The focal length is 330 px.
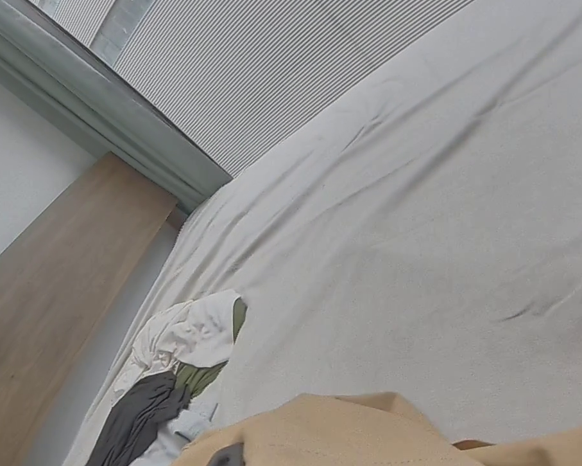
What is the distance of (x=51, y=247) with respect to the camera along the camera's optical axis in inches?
36.83

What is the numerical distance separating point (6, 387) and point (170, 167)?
1.014 m

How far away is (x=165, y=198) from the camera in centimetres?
141.6

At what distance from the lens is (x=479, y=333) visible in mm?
246

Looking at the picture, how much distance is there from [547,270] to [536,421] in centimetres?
12.0

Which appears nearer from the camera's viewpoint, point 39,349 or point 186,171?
point 39,349

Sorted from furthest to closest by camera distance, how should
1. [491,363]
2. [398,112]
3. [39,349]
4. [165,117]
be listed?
[165,117]
[39,349]
[398,112]
[491,363]

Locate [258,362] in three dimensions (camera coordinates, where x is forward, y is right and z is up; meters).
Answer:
(0.420, -0.041, -0.172)

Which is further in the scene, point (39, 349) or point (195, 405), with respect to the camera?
point (39, 349)

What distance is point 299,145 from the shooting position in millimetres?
980

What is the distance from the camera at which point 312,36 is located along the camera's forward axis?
1100 millimetres

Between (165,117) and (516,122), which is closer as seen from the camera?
(516,122)

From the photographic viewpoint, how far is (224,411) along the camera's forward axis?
0.390 meters

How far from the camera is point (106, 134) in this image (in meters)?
1.241

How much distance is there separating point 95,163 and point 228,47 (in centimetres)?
70.8

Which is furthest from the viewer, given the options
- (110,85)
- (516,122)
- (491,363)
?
(110,85)

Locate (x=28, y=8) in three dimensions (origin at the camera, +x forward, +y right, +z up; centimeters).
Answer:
(104.4, -109.7, 103.6)

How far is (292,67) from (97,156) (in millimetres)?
927

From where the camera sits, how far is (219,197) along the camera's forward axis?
1272 mm

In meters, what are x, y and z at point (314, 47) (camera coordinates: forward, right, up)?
(1.121, 0.096, 0.657)

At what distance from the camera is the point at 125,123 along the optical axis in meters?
1.201

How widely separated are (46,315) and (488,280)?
1.078 metres

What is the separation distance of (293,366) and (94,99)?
50.29 inches
